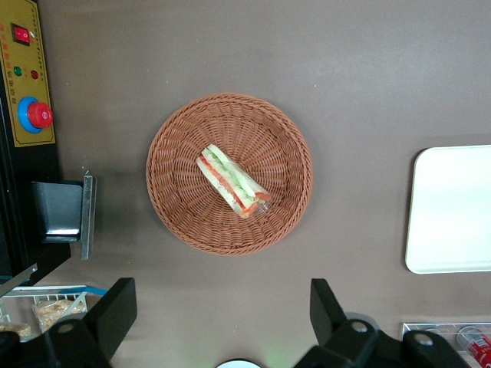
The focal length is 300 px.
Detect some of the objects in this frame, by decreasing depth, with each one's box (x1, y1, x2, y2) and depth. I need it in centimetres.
1. clear plastic bin: [401, 322, 491, 368], 66.5 cm
2. white wire basket: [0, 285, 104, 342], 65.9 cm
3. packaged bread: [33, 299, 87, 332], 63.9 cm
4. white tray: [406, 145, 491, 274], 59.8 cm
5. brown wicker basket: [147, 94, 312, 255], 54.3 cm
6. black machine: [0, 0, 95, 294], 51.6 cm
7. wrapped sandwich: [196, 144, 272, 218], 46.4 cm

